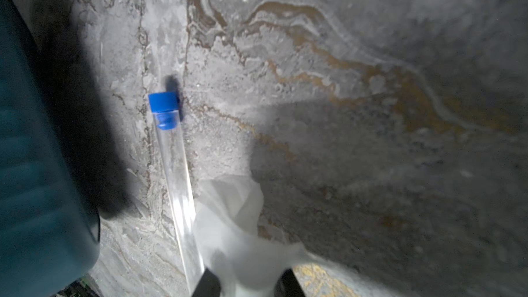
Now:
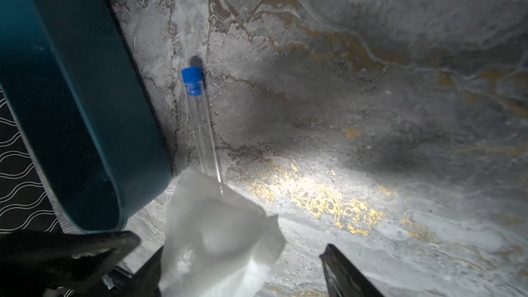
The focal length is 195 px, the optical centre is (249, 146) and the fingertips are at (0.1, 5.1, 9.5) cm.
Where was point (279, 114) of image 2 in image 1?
[278, 172]
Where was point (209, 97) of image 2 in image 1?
[186, 131]
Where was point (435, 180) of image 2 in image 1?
out of view
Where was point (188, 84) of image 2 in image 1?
[156, 114]
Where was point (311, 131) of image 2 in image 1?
[325, 205]
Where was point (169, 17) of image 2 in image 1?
[138, 21]
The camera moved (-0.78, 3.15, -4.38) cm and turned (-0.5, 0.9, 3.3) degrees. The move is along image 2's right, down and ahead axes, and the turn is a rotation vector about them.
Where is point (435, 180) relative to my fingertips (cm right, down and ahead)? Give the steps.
Match in image 1: out of view, so can't triangulate
Depth ≈ 10.8 cm
Right of the camera = (x - centre x) · depth / focal length = (435 - 249) · 10.8 / 195 = 10.3 cm
Down from the camera = (y - centre y) · depth / focal length = (180 - 146) · 10.8 / 195 = 1.9 cm
From the fingertips = (right, down, depth) - fingertips = (10.3, 1.9, 10.8) - (0.1, 5.1, 9.5) = (10.2, -3.2, 1.3) cm
Would the fingertips close on that exact spot? no
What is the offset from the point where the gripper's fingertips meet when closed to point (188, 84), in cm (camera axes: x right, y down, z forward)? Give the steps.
Match in image 1: (156, 114)
Lens distortion: small
Without the rotation = (156, 114) rotated by (0.5, -0.9, -3.3) degrees = (150, 118)
Shift in x = 150 - 188 = -38 px
Pixels from centre = 150 - 249 = -99 px
Depth = (focal length · move right - pixels from centre · move ahead) / shift = (195 · (-0.78) - (-99) · (-4.38)) / (-38) = (-152.1 - 433.62) / (-38) = -585.72 / (-38) = 15.4 cm
Right of the camera ≈ -4.8 cm
Down from the camera ≈ -4.6 cm
From the fingertips = (right, down, depth) - fingertips = (-4.8, -4.6, 15.4) - (0.1, 5.1, 9.5) = (-4.9, -9.7, 5.9) cm
Would the fingertips close on that exact spot? no
